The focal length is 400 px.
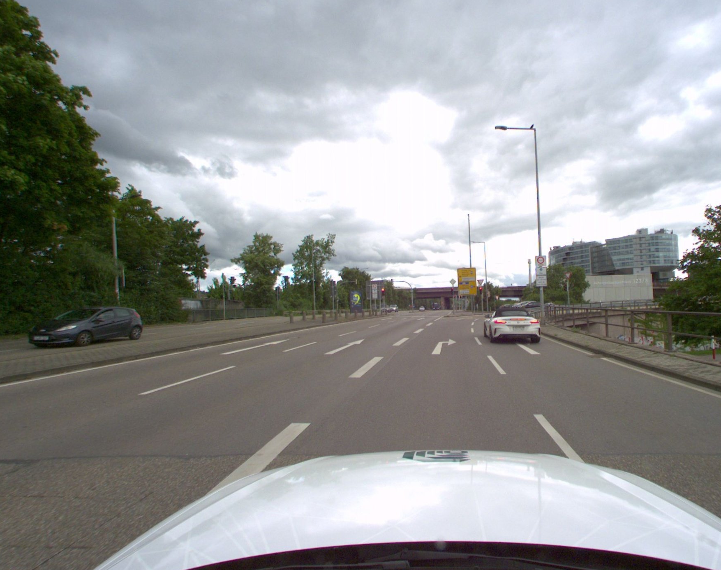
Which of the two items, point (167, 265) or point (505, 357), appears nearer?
point (505, 357)

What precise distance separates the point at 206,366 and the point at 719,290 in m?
28.7

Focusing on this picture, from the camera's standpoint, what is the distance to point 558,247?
2048 centimetres

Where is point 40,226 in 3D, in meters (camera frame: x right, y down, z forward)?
(-15.42, -2.79, 22.97)

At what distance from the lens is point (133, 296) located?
94.4 feet

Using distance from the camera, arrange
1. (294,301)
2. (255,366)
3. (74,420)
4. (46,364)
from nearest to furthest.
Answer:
(74,420)
(255,366)
(46,364)
(294,301)

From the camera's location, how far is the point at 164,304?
31.4 m

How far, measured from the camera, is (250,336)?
18523mm

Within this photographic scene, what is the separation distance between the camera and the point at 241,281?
51065 millimetres

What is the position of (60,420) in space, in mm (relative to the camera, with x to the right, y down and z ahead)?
(-3916, 1803, 6072)

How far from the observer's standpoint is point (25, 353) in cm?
1489

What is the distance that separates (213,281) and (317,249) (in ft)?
67.2

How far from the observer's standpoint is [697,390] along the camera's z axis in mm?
5710

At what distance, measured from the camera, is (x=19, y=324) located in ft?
71.9

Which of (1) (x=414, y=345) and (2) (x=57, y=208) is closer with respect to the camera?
(1) (x=414, y=345)

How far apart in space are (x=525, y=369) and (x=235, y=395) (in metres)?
5.77

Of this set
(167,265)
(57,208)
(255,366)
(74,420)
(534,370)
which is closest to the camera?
(74,420)

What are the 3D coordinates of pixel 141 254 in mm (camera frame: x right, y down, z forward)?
(-14365, -1961, 30126)

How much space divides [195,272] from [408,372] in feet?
102

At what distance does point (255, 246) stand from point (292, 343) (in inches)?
1510

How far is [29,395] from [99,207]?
48.4 feet

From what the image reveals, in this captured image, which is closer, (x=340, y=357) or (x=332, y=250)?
(x=340, y=357)

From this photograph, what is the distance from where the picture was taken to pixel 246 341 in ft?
57.5
